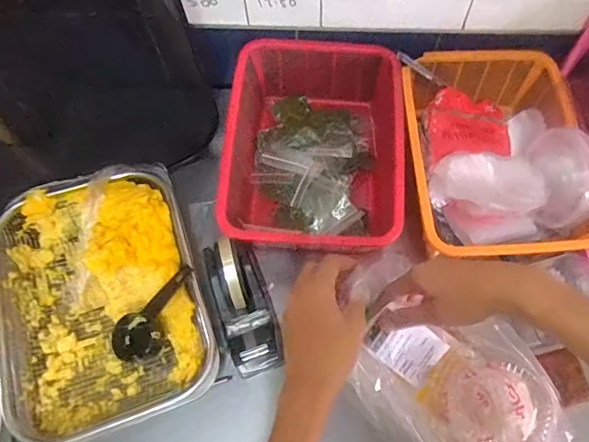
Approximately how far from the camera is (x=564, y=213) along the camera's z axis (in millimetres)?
589

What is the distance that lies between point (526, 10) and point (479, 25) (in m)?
0.057

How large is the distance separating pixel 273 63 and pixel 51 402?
1.689ft

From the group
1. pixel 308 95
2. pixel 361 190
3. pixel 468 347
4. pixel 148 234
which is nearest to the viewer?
pixel 468 347

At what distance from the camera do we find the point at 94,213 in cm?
59.2

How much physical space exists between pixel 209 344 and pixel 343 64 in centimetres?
42.5

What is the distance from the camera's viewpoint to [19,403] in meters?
0.523

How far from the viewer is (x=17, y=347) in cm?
55.0

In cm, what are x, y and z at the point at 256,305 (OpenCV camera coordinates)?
(-4.5, 10.2, 57.2)

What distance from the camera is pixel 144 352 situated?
0.584m

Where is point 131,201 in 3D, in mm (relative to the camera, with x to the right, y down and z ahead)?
(-193, -23, 583)

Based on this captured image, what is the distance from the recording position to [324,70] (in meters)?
0.695

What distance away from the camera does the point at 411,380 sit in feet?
1.591

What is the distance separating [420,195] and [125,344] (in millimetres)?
397

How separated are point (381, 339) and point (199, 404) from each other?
0.932ft

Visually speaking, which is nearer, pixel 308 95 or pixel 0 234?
pixel 0 234

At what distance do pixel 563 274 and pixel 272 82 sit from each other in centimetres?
49.9

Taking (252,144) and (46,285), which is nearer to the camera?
(46,285)

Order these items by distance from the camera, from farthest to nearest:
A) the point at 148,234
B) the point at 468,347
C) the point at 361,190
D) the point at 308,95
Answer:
1. the point at 308,95
2. the point at 361,190
3. the point at 148,234
4. the point at 468,347

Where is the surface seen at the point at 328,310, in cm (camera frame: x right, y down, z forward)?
(3.2, 8.2, 43.6)

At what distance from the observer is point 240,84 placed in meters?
0.637

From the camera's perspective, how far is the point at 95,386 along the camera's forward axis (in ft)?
1.860

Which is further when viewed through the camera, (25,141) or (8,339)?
(25,141)
